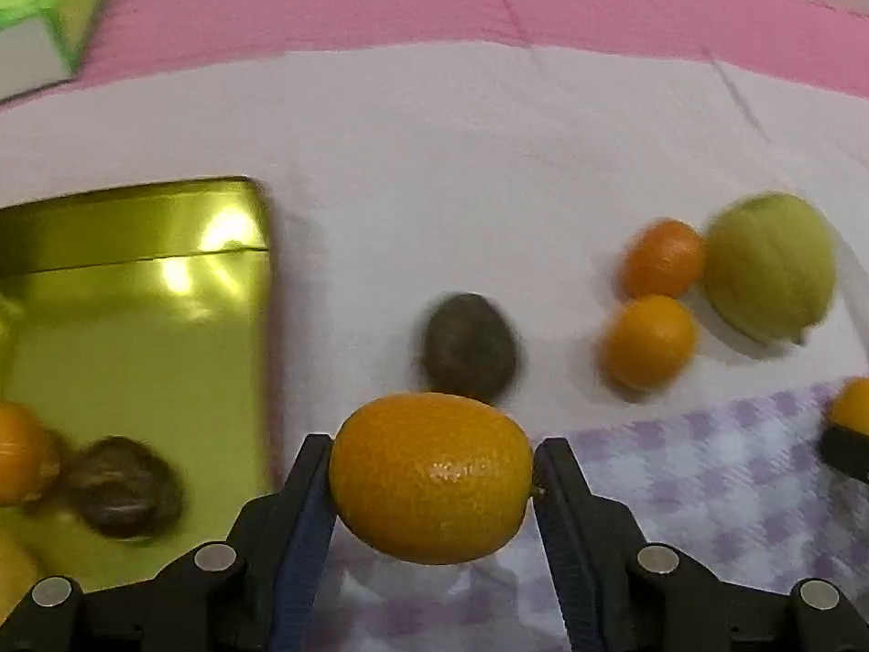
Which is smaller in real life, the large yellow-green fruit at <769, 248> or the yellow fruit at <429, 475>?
the yellow fruit
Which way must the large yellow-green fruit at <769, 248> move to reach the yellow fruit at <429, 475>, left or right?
left
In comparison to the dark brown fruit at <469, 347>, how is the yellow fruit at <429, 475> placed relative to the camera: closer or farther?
closer
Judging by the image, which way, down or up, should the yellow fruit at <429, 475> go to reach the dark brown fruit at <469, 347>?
up
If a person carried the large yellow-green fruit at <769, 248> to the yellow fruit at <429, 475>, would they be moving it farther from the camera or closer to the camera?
closer
